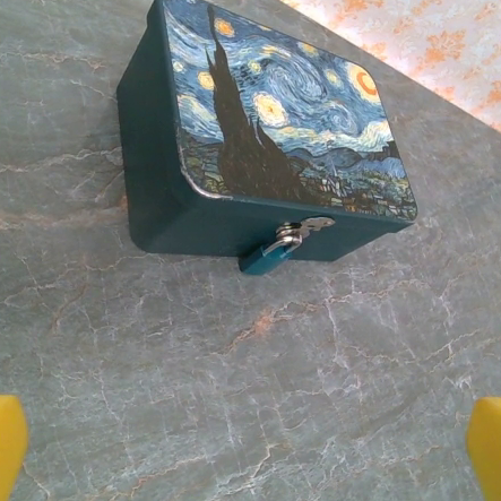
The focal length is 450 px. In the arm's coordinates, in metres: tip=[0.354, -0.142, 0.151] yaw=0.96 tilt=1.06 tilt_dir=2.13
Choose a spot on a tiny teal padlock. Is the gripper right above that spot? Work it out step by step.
Tiny teal padlock: pixel (268, 253)
Spot straight below the gripper: (69, 452)
Error right in the image ≈ 0.092 m
Error up in the image ≈ 0.113 m
Image right, in the arm's axes = (cos(yaw), sin(yaw)) = (cos(0.96), sin(0.96)) = (0.574, 0.819)
Image up, in the arm's axes = (-sin(yaw), cos(yaw)) = (-0.819, 0.574)
Move = error right × image right + error up × image up = 0.092 × (0.574, 0.819) + 0.113 × (-0.819, 0.574) = (-0.040, 0.140) m
Goal = tip + move = (0.354, -0.142) + (-0.040, 0.140) = (0.314, -0.002) m
Distance to move = √((-0.040)² + 0.140²) = 0.146 m
Lined up (within 0.02 m)? 0.146 ≥ 0.02, so no
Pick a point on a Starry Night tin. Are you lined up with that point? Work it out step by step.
Starry Night tin: pixel (279, 117)
Spot straight below the gripper: (69, 452)
Error right in the image ≈ 0.066 m
Error up in the image ≈ 0.171 m
Image right, in the arm's axes = (cos(yaw), sin(yaw)) = (cos(0.96), sin(0.96)) = (0.574, 0.819)
Image up, in the arm's axes = (-sin(yaw), cos(yaw)) = (-0.819, 0.574)
Move = error right × image right + error up × image up = 0.066 × (0.574, 0.819) + 0.171 × (-0.819, 0.574) = (-0.102, 0.152) m
Goal = tip + move = (0.354, -0.142) + (-0.102, 0.152) = (0.252, 0.010) m
Distance to move = √((-0.102)² + 0.152²) = 0.183 m
Lined up (within 0.02 m)? 0.183 ≥ 0.02, so no
